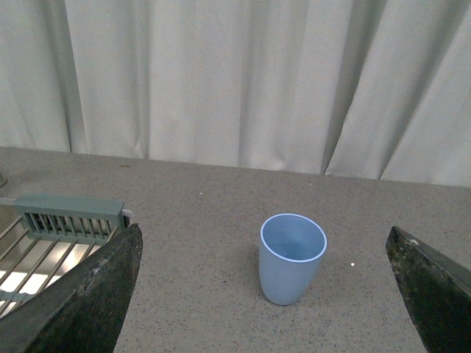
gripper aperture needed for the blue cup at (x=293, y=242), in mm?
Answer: about 72mm
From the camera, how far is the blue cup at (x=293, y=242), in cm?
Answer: about 39.5cm
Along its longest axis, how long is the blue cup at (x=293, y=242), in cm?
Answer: about 11.1cm
